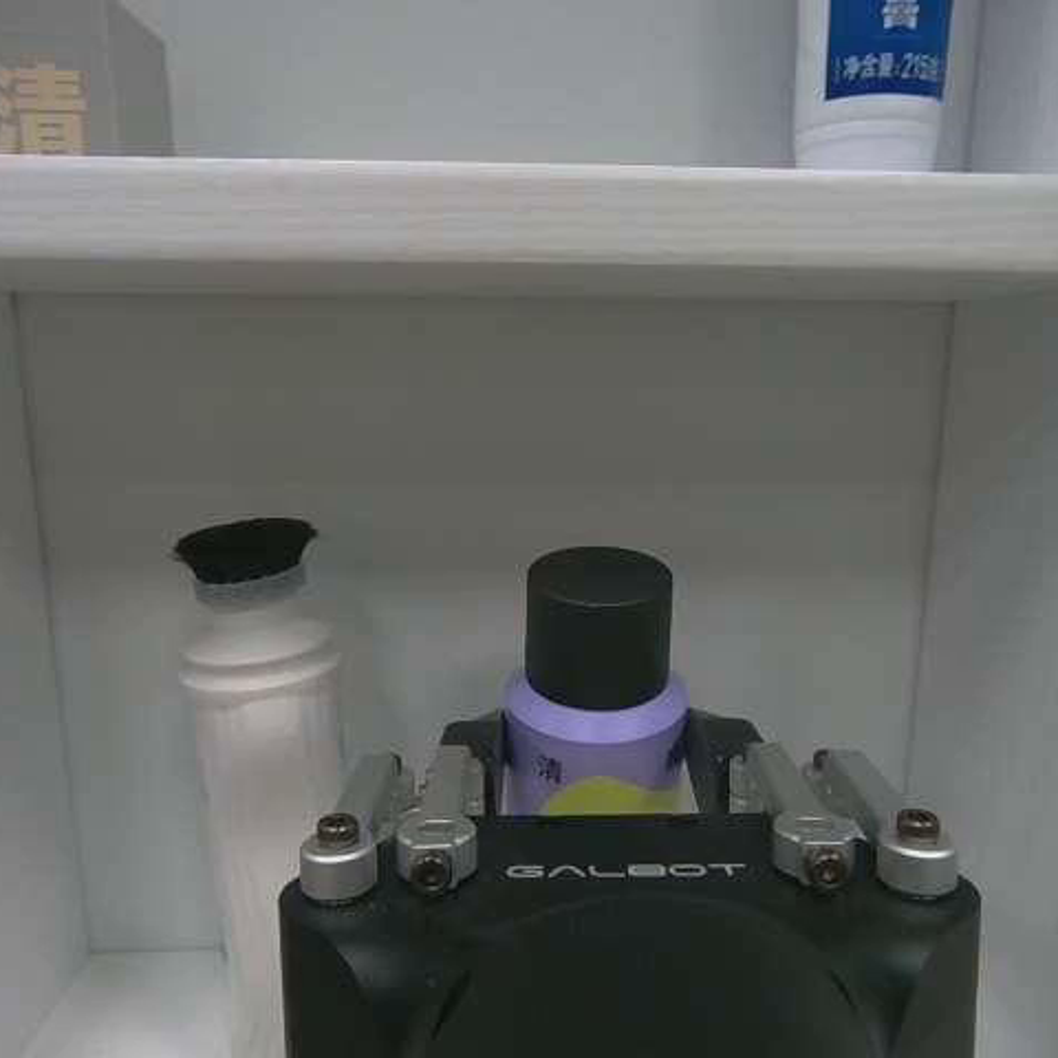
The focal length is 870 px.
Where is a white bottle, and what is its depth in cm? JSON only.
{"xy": [873, 56], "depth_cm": 19.4}
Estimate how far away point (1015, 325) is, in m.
0.233
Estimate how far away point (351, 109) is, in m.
0.231
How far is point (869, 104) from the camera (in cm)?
19.7
